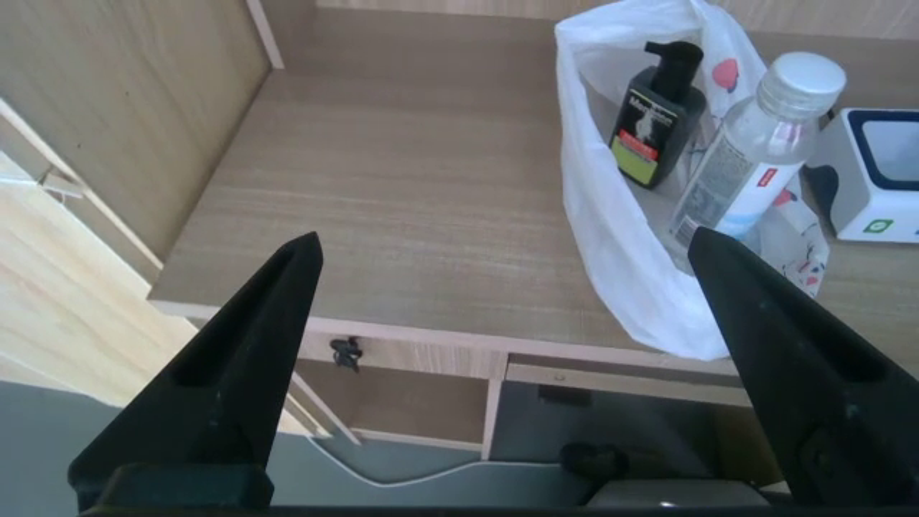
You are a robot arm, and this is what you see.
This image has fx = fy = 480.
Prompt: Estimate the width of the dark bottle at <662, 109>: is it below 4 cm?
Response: No

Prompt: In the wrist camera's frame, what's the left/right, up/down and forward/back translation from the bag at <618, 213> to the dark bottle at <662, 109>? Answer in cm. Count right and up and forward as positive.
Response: 6.3, 9.9, 7.2

